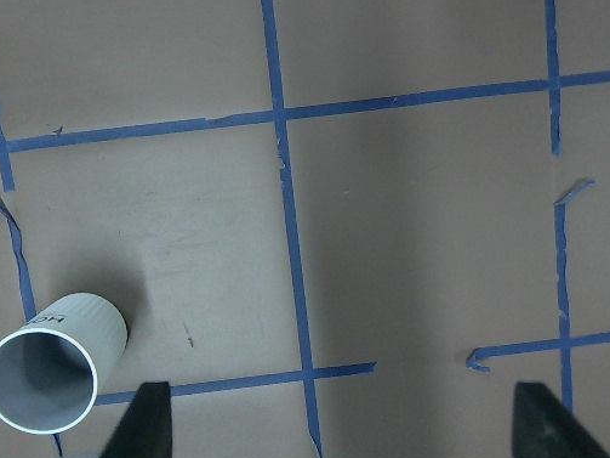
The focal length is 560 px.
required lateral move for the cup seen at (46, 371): Left.
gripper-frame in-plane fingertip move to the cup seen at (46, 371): Left by 23 cm, down by 13 cm.
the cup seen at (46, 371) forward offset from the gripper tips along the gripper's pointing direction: 30 cm.
